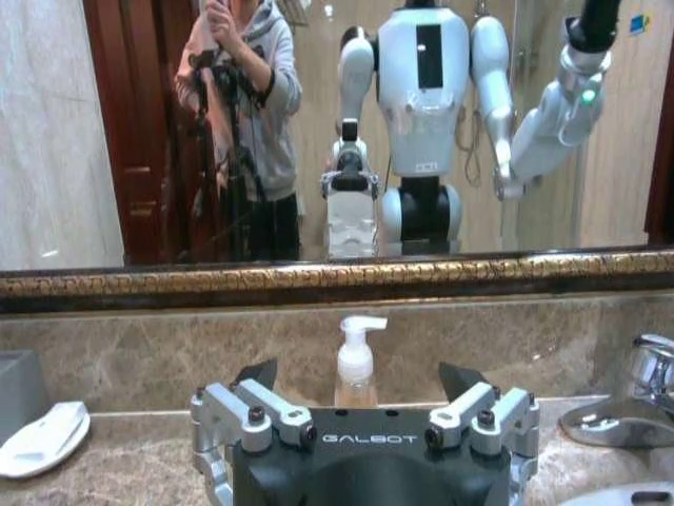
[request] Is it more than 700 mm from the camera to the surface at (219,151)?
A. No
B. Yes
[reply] B
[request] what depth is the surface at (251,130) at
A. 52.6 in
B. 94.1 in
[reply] A
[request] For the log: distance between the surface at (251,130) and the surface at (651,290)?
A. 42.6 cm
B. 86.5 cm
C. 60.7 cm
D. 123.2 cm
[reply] D
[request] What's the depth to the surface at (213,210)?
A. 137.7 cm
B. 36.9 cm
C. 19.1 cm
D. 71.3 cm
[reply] A
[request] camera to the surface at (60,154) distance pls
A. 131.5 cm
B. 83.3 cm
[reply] B
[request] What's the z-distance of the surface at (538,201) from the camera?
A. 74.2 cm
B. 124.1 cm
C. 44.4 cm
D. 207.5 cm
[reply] D
